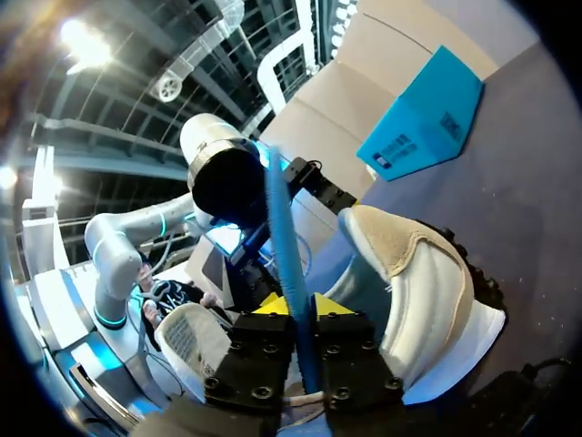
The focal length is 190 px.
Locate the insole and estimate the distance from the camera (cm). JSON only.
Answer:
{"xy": [285, 238], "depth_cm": 10.3}

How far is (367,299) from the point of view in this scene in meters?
0.138

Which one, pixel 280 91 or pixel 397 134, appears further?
pixel 280 91

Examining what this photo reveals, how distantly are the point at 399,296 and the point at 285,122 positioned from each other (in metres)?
2.143

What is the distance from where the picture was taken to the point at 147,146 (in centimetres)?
330.2

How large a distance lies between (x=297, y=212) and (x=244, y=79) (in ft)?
15.706

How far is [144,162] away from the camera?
3468 millimetres

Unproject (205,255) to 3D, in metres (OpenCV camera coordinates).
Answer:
(-1.394, 0.441, 2.420)

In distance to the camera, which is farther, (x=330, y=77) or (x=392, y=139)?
(x=330, y=77)

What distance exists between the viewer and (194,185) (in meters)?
0.137

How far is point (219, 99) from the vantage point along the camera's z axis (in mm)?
4043

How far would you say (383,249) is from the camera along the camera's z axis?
0.093 metres

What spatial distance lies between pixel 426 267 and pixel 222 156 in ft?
0.530

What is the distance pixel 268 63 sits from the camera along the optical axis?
11.760 ft

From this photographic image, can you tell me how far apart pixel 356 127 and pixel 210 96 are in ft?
14.633

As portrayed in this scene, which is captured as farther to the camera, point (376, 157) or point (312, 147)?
point (312, 147)

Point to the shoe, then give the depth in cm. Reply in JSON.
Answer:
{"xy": [419, 279], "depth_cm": 8.1}

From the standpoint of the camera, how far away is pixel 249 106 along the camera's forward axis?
16.407ft

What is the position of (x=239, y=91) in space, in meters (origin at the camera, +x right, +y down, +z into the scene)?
(-1.873, -3.848, 4.370)
